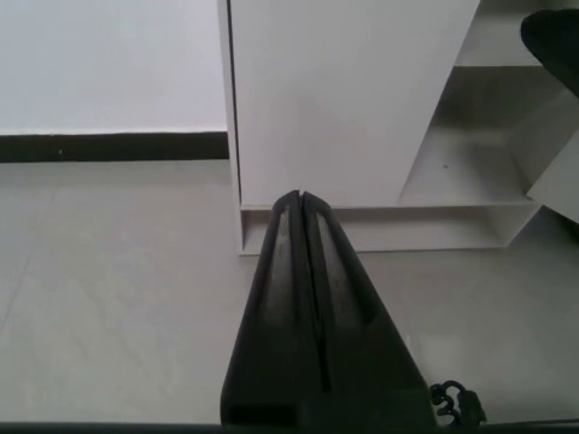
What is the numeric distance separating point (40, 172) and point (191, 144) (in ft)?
1.14

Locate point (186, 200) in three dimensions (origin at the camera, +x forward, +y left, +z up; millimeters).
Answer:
(834, 226, 35)

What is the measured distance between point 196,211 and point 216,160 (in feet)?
0.49

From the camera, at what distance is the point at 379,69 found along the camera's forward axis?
0.48 metres

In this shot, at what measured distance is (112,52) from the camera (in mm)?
717

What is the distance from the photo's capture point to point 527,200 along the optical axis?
2.313 feet

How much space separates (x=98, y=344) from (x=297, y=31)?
1.883ft

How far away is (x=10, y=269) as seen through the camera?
710 millimetres

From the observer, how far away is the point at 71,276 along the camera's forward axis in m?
0.71

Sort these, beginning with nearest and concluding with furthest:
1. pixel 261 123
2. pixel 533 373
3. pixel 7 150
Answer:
pixel 261 123, pixel 533 373, pixel 7 150

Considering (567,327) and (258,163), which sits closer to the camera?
(258,163)

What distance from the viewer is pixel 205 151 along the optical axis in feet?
2.91

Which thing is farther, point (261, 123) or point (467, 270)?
point (467, 270)

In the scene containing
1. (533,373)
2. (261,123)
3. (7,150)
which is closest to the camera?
(261,123)

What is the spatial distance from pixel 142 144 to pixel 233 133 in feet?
1.37

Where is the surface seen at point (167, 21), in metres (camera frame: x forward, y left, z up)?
(0.688, 0.221, 0.350)

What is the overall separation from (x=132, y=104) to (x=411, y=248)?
0.65 metres

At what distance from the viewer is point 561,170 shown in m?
0.63

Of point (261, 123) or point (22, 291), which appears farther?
point (22, 291)

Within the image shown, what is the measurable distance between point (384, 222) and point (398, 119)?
314 millimetres

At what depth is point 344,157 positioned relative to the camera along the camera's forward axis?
58.4 centimetres

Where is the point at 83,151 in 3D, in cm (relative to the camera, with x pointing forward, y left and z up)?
(85.1, 46.4, 14.8)

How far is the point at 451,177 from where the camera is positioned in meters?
0.73
